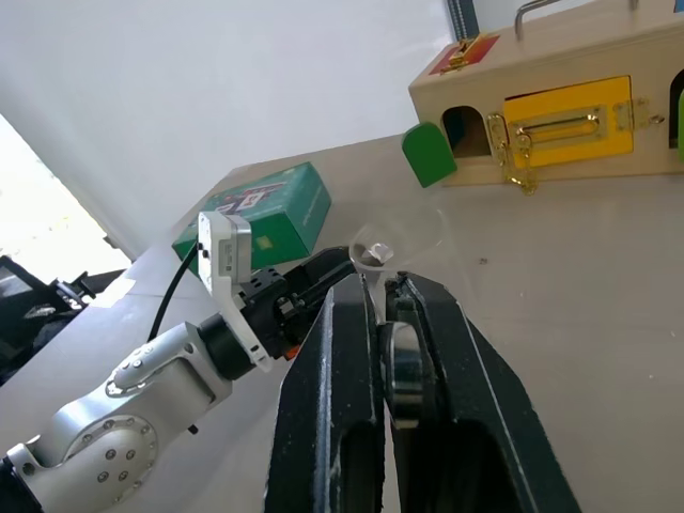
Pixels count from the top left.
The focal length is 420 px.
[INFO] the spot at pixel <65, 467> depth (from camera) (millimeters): 233
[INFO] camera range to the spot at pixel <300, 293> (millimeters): 301
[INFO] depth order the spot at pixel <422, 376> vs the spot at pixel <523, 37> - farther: spot at pixel <523, 37>
